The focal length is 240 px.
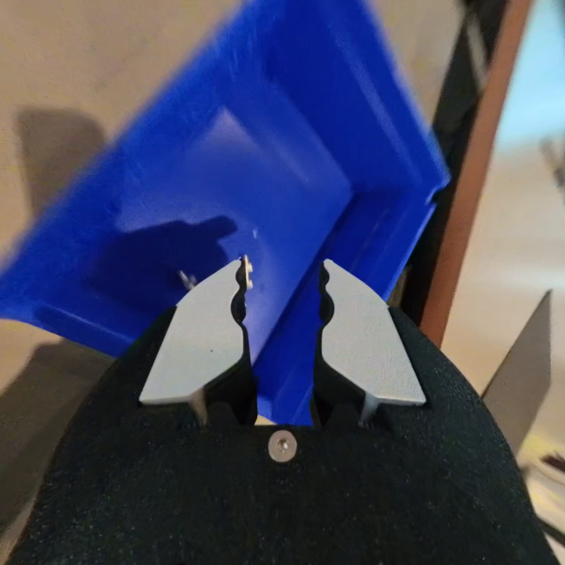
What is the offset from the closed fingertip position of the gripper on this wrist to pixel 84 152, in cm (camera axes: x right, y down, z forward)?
(-14.8, -8.7, 3.5)

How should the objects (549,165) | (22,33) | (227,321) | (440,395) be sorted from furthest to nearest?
(549,165), (22,33), (227,321), (440,395)

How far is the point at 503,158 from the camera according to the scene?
325 millimetres

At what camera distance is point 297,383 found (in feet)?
0.741

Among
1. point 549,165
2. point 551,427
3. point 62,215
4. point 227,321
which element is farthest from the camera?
point 551,427

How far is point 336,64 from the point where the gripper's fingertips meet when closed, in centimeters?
18.9

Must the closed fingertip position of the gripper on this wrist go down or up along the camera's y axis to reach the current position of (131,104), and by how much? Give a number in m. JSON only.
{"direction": "up", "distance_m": 0.131}

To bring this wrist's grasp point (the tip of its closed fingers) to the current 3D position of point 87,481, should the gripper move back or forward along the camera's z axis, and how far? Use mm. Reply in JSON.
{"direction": "back", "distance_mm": 96}

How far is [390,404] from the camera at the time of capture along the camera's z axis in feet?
0.196

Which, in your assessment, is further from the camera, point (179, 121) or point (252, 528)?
point (179, 121)

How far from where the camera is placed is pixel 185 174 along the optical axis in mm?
211

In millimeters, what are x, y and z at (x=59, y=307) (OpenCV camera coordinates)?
(-135, 15, 143)

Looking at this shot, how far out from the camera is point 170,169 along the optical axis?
0.672 ft

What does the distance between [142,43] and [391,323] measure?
27.1 cm

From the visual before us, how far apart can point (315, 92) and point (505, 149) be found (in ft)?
0.950

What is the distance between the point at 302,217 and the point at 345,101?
11.5cm

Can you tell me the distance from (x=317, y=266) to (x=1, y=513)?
0.341m

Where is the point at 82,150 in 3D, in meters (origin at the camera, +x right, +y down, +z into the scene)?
(-0.149, -0.098, 0.177)

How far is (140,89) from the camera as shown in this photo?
0.190 m

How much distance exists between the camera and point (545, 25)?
1.105 feet

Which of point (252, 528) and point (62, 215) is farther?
point (62, 215)

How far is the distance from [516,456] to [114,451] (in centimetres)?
77.8

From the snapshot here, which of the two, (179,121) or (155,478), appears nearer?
(155,478)

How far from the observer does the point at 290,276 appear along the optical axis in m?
0.283

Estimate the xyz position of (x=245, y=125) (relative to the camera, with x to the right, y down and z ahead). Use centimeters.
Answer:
(-3.6, -15.4, 23.3)

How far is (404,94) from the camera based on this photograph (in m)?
0.197

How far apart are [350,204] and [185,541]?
0.330 m
